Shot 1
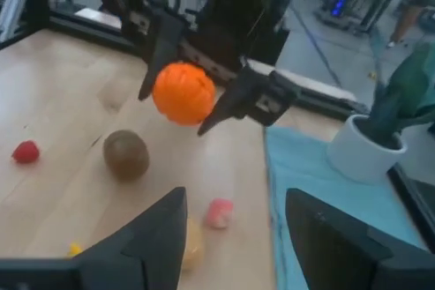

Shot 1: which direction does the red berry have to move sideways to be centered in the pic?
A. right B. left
A
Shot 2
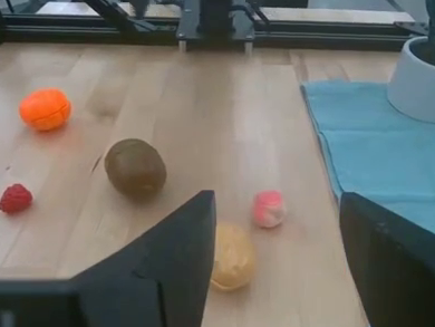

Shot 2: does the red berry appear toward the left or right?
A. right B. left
B
